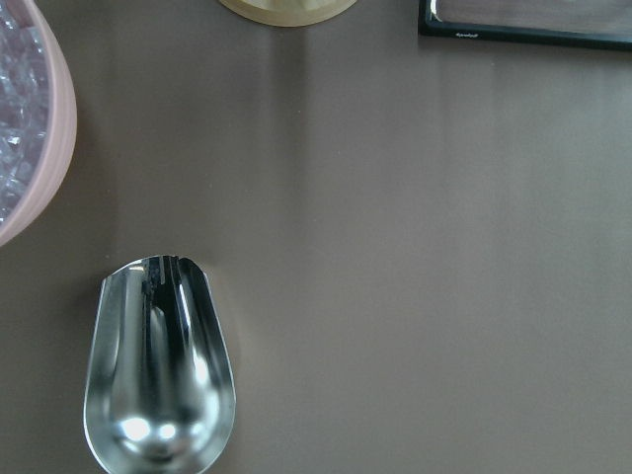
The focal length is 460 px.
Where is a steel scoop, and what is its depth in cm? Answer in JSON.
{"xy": [159, 364], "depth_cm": 30.1}
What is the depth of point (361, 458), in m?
0.337
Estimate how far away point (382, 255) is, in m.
0.333
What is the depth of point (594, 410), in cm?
34.6
